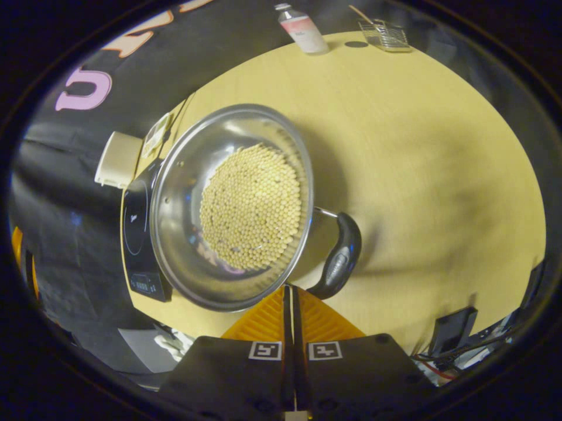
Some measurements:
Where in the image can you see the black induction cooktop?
(137, 234)
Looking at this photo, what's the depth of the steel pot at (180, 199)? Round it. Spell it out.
Thirty centimetres.
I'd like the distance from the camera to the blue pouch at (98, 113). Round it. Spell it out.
Not visible.
